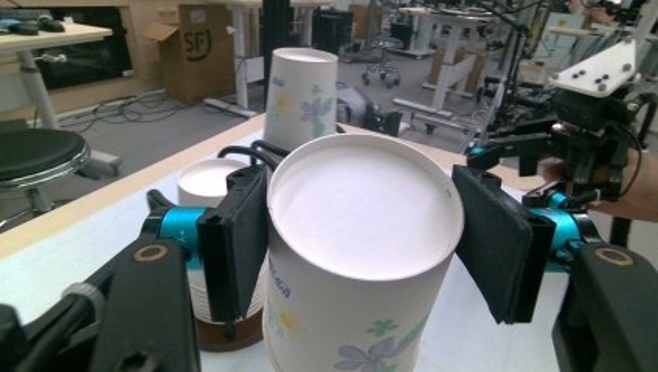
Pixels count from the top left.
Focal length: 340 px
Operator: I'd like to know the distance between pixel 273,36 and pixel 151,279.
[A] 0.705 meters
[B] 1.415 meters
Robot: [B]
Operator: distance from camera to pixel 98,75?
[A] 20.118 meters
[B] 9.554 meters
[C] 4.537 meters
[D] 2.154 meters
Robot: [D]
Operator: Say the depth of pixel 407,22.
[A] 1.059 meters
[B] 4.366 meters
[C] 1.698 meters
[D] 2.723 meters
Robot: [B]
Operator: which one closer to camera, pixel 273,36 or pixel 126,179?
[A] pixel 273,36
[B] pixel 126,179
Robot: [B]
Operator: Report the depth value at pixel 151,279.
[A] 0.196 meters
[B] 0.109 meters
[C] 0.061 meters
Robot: [C]
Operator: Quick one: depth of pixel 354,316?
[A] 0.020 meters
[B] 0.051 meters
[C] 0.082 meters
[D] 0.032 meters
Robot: [C]
